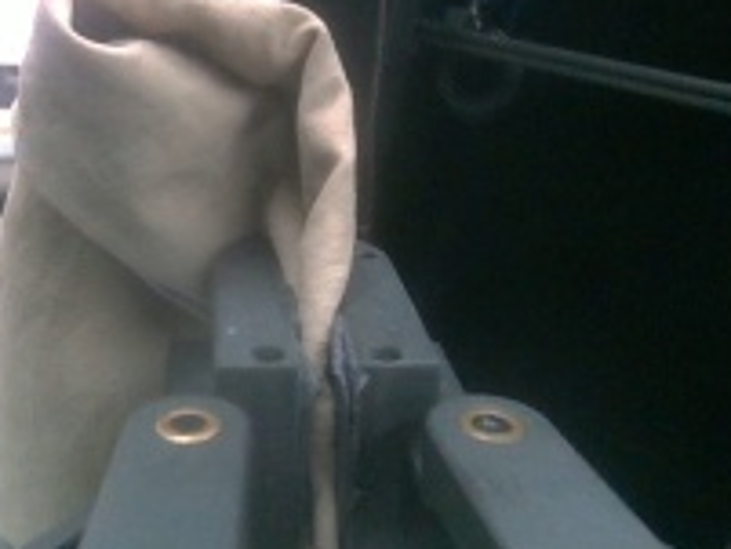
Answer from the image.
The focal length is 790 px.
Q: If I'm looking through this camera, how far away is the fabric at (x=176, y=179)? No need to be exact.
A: 10 centimeters
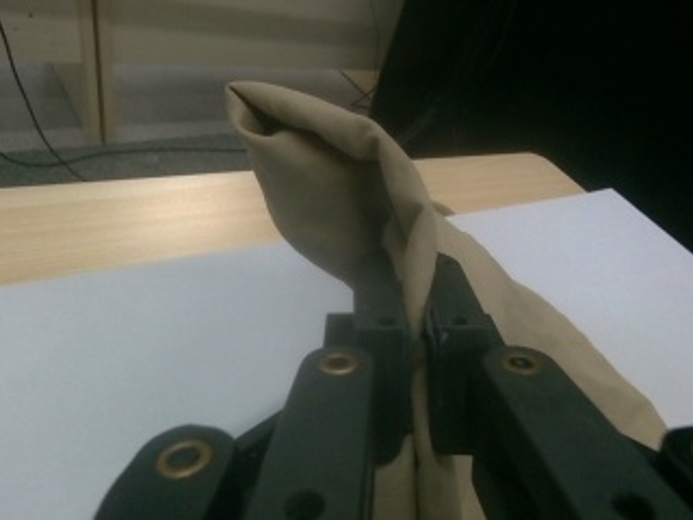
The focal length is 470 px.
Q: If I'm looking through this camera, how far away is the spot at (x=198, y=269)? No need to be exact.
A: 27 centimeters
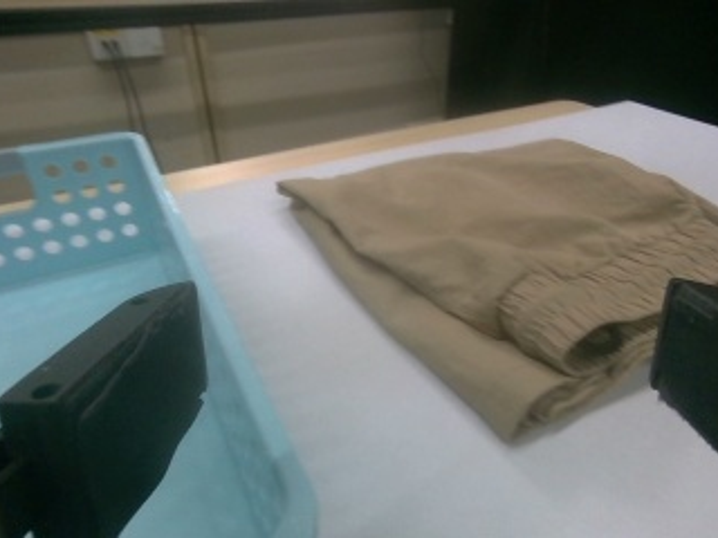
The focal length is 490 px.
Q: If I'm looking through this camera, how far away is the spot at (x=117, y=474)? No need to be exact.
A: 7 centimeters
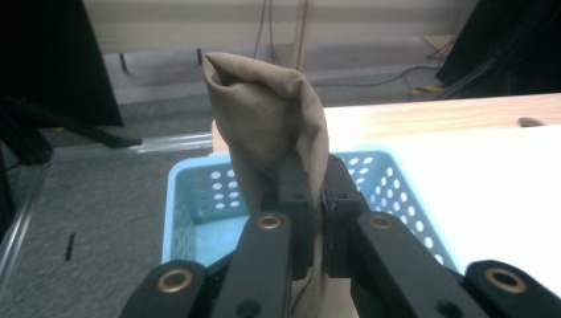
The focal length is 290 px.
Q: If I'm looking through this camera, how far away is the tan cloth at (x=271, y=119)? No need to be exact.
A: 11 centimeters
